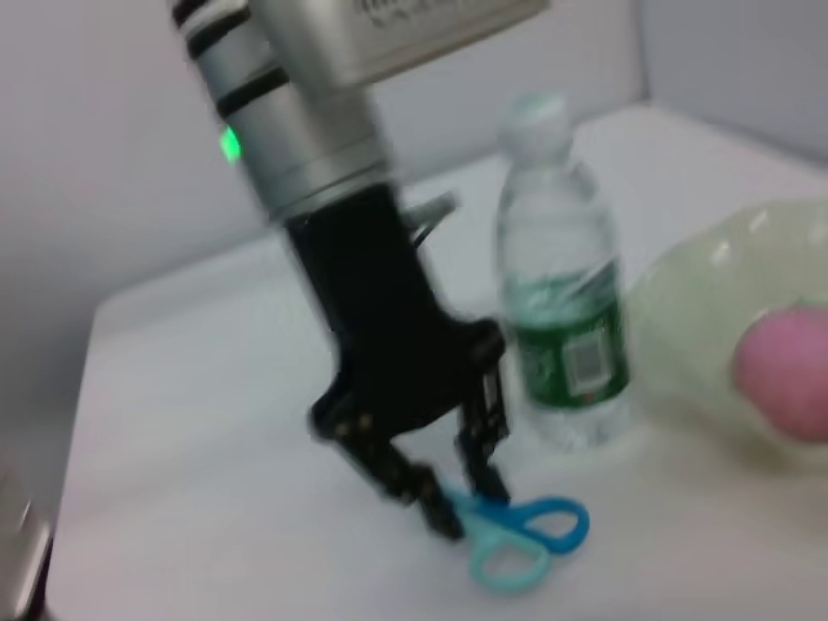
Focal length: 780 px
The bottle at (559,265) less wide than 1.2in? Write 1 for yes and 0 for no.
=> 0
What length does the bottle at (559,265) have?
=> 7.3in
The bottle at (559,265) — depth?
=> 14.5in
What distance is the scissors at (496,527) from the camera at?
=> 14.8in
